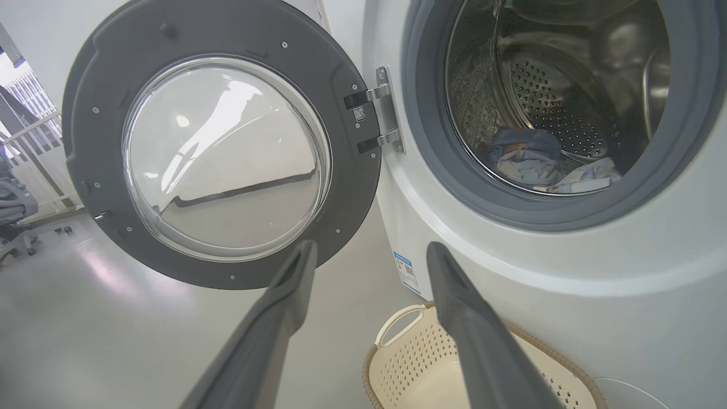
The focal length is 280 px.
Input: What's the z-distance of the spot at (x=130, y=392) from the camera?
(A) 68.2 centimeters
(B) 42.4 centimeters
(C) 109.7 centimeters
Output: A
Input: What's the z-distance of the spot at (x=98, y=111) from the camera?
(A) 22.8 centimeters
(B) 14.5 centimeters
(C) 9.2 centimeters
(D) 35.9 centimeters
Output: D
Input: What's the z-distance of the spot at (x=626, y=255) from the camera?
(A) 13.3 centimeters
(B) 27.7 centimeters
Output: B
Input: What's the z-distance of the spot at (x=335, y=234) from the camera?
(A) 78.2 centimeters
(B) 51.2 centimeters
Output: B
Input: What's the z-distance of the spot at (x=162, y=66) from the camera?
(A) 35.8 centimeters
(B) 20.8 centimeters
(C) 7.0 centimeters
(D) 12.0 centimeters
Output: A
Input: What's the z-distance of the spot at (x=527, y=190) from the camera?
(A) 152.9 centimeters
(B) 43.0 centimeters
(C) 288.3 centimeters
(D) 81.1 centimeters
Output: B
